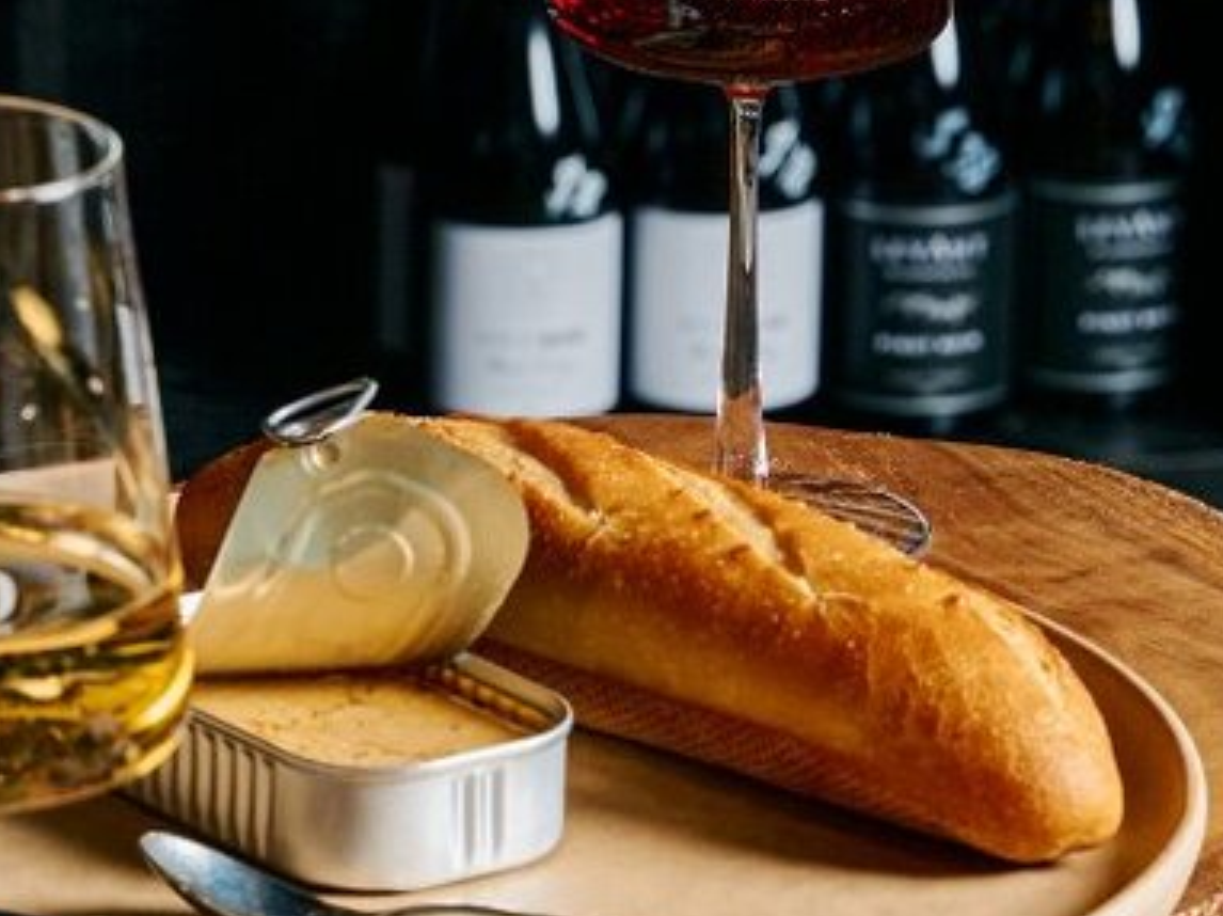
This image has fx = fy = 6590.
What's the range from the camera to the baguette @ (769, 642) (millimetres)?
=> 1406 millimetres.
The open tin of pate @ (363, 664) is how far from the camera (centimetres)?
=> 140.9 centimetres.
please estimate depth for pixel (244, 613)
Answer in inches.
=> 54.9 inches.
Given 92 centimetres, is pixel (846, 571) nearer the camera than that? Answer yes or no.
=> No.
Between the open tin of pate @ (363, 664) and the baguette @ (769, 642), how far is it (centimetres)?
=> 8.7 centimetres.
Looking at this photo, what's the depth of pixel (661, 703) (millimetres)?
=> 1428 millimetres.
